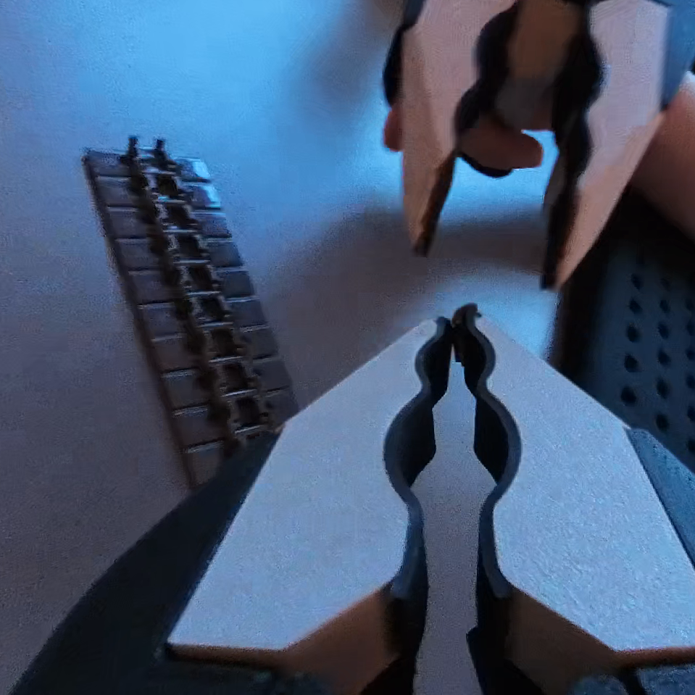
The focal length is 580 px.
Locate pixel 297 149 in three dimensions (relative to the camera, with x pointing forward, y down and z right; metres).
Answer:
(0.265, -0.084, -0.017)

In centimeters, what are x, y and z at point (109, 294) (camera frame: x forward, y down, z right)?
(19.7, -1.5, -6.9)

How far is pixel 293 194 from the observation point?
9.91 inches

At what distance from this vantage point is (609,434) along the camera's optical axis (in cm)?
8.7

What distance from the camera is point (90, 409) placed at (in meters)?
0.18

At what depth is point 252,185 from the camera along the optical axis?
244 millimetres

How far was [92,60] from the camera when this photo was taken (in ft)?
0.79

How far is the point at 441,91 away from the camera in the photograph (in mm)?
161

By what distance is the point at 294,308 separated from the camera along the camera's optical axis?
0.22m

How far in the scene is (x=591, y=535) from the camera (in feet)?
0.23

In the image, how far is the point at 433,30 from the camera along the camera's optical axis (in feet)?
0.55
